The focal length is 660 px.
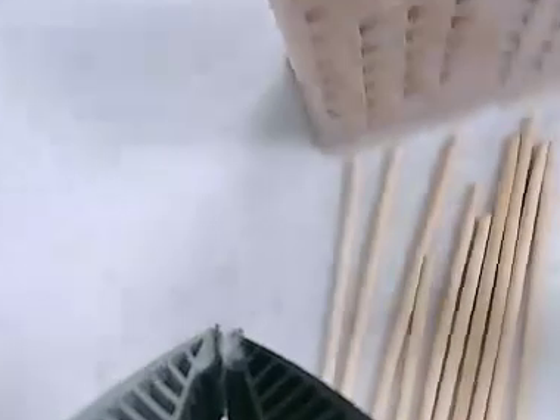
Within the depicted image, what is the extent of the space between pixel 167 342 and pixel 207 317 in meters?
0.024

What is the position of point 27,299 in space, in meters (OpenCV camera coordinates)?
(-0.139, 0.049, 0.362)

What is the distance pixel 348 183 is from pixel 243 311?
3.31 inches

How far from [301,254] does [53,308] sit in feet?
0.455

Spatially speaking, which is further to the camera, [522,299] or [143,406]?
[522,299]

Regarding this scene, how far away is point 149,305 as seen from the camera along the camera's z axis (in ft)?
1.132

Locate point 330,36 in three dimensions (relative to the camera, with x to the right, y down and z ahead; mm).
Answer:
(18, -62, 240)

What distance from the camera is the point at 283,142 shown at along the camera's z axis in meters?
0.356

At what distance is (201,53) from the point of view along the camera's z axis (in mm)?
385

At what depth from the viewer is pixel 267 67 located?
1.220 ft

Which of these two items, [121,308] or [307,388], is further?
[121,308]

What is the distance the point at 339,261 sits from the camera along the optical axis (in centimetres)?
32.9

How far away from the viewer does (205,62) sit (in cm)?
38.3

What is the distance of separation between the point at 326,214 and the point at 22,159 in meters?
0.186

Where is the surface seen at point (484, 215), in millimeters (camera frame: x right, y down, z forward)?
(98, 3, 323)

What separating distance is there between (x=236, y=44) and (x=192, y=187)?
0.088 m

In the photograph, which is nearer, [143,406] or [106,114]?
[143,406]

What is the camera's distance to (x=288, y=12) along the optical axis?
0.735ft

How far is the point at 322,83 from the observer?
27.6 cm

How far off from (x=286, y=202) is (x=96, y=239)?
0.354 feet

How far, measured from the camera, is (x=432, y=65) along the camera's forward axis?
282 millimetres
